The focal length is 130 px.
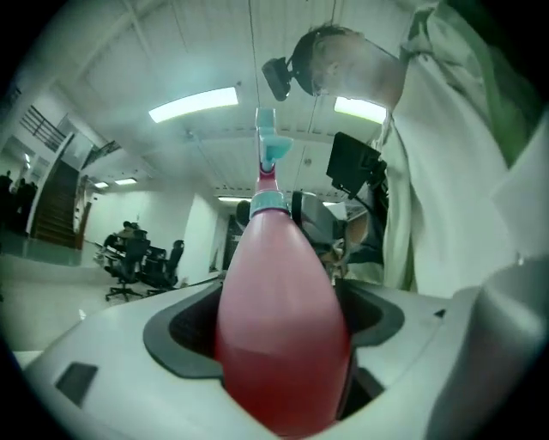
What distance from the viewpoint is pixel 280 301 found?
0.067 metres

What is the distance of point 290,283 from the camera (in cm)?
7.2

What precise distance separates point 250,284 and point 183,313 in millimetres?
45

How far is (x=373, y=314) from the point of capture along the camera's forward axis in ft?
0.180

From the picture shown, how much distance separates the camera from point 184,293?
72 mm

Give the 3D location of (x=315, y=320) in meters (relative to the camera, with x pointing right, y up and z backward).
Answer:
(0.022, -0.059, -0.062)

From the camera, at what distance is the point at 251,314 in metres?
0.065

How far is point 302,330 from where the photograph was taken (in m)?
0.059

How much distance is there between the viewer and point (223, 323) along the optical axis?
0.069 meters

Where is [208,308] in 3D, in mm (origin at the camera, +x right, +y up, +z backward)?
(-49, -63, -75)

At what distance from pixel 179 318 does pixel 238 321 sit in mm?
34

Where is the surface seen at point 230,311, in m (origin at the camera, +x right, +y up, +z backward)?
(-0.030, -0.060, -0.071)

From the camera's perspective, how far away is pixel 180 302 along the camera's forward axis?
0.061m

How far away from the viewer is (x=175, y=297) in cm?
6.5
